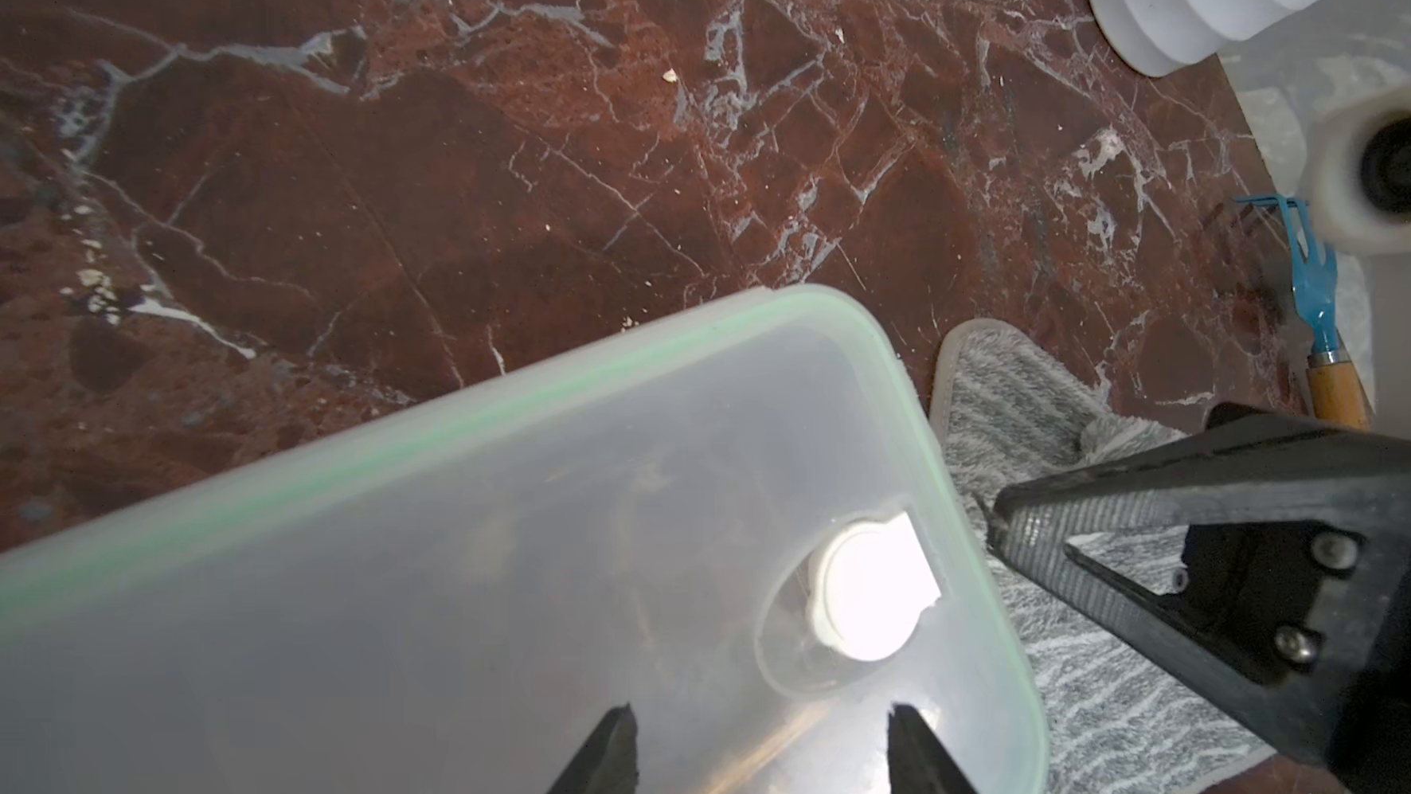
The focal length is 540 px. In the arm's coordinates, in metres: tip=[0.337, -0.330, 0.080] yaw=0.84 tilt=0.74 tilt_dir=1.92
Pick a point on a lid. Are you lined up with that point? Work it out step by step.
Lid: at (315, 659)
Going straight down, the gripper lands at: (655, 642)
Error right in the image ~ -0.090 m
Error up in the image ~ 0.003 m
Image right, in the arm's axes = (cos(yaw), sin(yaw)) = (cos(0.84), sin(0.84)) = (0.667, 0.745)
Image up, in the arm's axes = (-sin(yaw), cos(yaw)) = (-0.745, 0.667)
Move = error right * image right + error up * image up = -0.090 * (0.667, 0.745) + 0.003 * (-0.745, 0.667) = (-0.062, -0.065) m
Goal = tip + move = (0.337, -0.330) + (-0.062, -0.065) = (0.275, -0.395) m
Distance to move = sqrt((-0.062)**2 + (-0.065)**2) = 0.090 m
Lined up (within 0.02 m)? 0.090 >= 0.02, so no
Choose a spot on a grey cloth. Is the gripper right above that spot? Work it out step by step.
Grey cloth: at (1143, 745)
Going straight down, the gripper lands at: (655, 642)
Error right in the image ~ 0.223 m
Error up in the image ~ -0.058 m
Image right, in the arm's axes = (cos(yaw), sin(yaw)) = (cos(0.84), sin(0.84)) = (0.667, 0.745)
Image up, in the arm's axes = (-sin(yaw), cos(yaw)) = (-0.745, 0.667)
Move = error right * image right + error up * image up = 0.223 * (0.667, 0.745) + (-0.058) * (-0.745, 0.667) = (0.192, 0.127) m
Goal = tip + move = (0.337, -0.330) + (0.192, 0.127) = (0.529, -0.203) m
Distance to move = sqrt(0.192**2 + 0.127**2) = 0.230 m
Lined up (within 0.02 m)? 0.230 >= 0.02, so no
